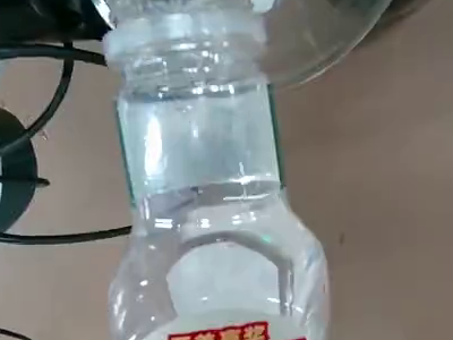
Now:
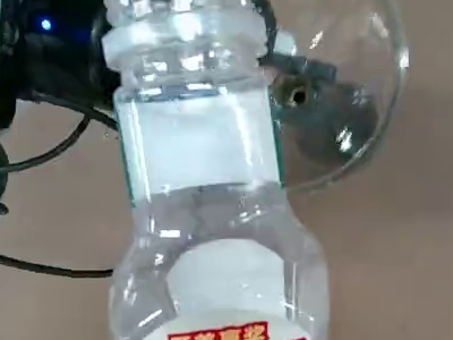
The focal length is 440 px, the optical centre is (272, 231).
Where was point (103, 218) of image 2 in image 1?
hidden
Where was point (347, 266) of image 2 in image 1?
[430, 129]
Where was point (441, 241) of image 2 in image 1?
out of view
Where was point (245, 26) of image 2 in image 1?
moved
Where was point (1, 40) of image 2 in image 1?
out of view
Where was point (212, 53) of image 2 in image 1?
moved
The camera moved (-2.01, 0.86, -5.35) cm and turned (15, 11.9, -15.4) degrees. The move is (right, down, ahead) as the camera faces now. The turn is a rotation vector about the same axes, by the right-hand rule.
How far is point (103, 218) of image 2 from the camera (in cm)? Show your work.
Same point in image 1: hidden, so can't triangulate
Estimated depth ≈ 66.1 cm
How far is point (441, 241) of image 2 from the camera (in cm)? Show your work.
Same point in image 1: out of view, so can't triangulate
Estimated depth ≈ 53.3 cm
